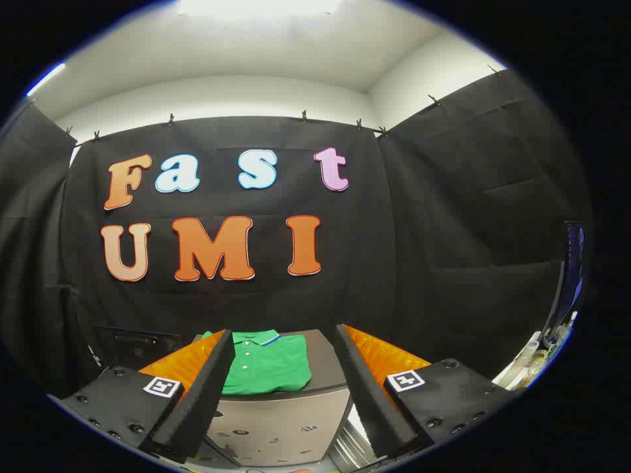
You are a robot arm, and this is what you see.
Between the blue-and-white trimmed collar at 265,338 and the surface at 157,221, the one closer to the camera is the blue-and-white trimmed collar at 265,338.
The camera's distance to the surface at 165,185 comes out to 84 centimetres.
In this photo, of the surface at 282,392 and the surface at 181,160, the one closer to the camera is the surface at 282,392.
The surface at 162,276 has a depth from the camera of 78 centimetres.
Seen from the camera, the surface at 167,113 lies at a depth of 103 centimetres.
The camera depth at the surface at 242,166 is 99 centimetres.
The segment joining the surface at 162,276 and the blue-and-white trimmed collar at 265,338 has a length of 66 centimetres.
